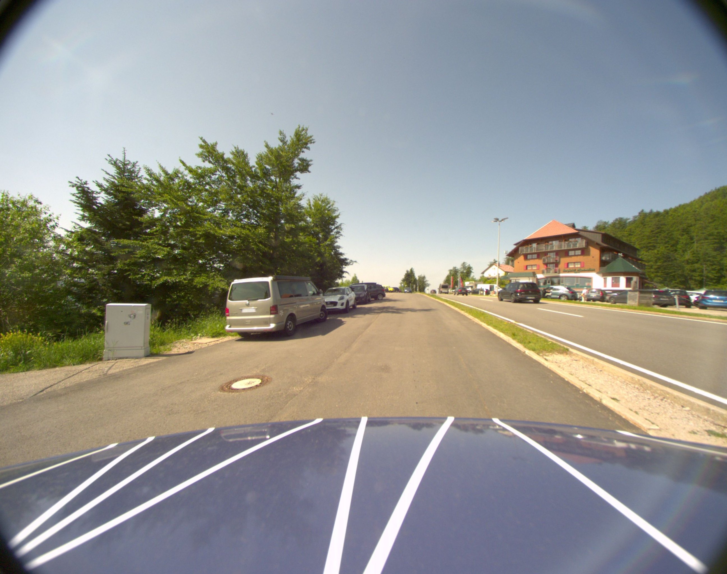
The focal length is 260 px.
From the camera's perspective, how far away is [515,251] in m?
70.8

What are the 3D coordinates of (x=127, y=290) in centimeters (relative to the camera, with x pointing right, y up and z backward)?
(-1124, -5, -1208)

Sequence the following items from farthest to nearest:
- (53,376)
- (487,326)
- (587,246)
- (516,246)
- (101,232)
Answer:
(516,246), (587,246), (101,232), (487,326), (53,376)

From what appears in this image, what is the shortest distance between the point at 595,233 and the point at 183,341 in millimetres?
78315

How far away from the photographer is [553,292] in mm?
27192

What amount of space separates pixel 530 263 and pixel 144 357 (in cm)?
8036

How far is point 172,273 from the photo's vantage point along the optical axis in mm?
12455

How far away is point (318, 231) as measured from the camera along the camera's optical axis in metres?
21.9

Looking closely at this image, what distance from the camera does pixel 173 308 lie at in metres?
12.3

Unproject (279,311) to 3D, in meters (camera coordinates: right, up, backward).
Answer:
(-2.62, -0.67, -7.84)

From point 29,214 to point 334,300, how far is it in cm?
1201

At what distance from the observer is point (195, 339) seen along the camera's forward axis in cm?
911

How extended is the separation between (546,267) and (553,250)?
15.5 feet

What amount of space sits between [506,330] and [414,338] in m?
2.99

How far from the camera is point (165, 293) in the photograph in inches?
477

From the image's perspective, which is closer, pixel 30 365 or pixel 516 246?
pixel 30 365

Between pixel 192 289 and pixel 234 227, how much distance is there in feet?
11.5

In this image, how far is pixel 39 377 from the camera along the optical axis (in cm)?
538

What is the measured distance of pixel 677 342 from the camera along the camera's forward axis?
21.9ft

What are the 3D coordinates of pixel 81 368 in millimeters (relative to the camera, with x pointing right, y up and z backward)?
(-6474, -1796, -5833)

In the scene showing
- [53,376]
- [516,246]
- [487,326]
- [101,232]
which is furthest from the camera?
[516,246]

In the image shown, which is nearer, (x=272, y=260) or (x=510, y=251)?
(x=272, y=260)

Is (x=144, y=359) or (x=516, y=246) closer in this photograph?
(x=144, y=359)
